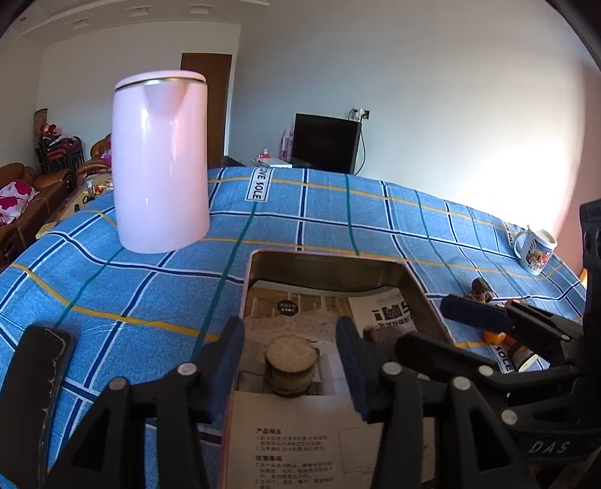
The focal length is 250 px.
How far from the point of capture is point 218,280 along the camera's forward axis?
23.5 centimetres

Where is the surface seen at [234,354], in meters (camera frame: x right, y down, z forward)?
(-0.029, 0.048, 0.097)

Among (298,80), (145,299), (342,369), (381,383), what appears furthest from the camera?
(298,80)

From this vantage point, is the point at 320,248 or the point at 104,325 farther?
the point at 320,248

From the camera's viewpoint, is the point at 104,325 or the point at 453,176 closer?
the point at 104,325

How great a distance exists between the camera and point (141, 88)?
0.564ft

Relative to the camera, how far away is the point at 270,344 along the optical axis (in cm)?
14.4

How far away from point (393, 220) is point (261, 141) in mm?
3003

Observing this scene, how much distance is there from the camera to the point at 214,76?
3298mm

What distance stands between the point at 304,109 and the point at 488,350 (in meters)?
2.468

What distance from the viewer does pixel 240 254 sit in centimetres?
28.0

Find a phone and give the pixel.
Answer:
[33, 391]

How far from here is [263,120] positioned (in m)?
2.877

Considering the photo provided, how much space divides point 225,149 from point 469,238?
4.466 metres

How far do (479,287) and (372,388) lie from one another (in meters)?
0.293

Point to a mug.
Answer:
(535, 247)

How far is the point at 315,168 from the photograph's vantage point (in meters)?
1.946

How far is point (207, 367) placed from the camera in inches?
3.00

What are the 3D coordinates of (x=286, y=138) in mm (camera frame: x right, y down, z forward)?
(-134, -1076, 2314)
